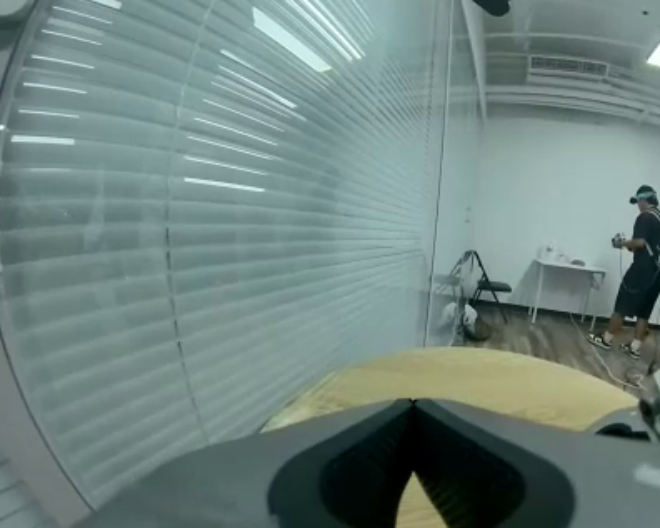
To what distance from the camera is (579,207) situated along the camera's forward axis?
2080 millimetres

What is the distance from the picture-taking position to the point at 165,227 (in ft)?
0.741

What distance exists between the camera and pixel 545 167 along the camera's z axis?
2.233 m

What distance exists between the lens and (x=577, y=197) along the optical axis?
2070 millimetres

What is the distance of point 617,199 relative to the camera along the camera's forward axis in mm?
1752

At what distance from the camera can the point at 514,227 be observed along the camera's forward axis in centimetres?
260.8

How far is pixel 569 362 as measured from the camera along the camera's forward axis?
155.8 cm

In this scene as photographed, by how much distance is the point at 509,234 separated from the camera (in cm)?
265.8

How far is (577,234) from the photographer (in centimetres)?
215.1
